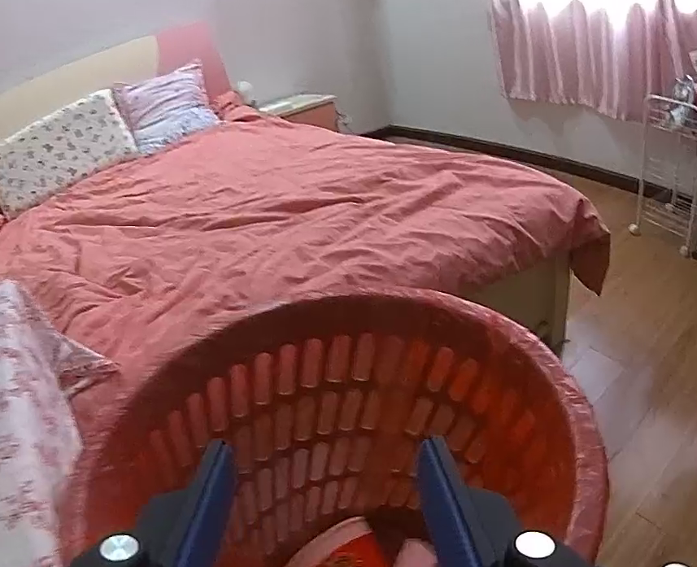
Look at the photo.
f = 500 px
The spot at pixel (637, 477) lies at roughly 901 millimeters from the camera.
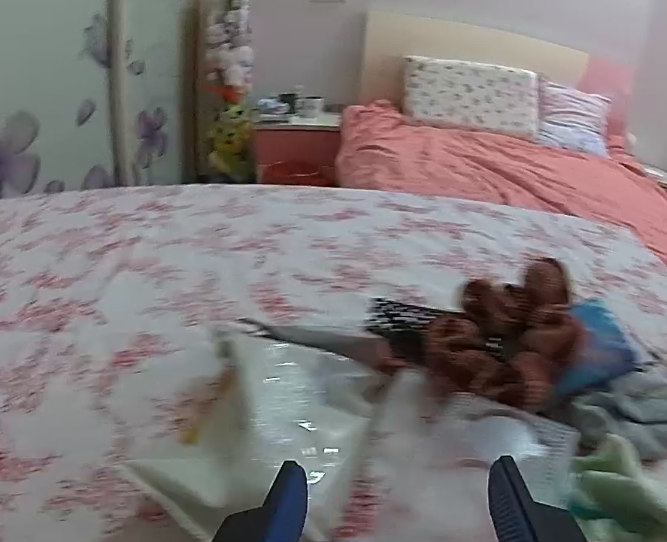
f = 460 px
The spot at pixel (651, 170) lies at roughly 2286 millimeters from the camera.
